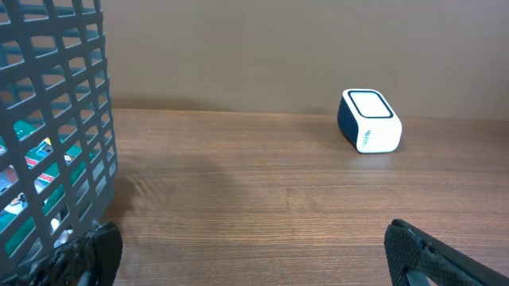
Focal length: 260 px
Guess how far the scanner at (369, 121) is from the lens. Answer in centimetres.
47 cm.

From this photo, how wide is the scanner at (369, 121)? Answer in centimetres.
roughly 12 cm

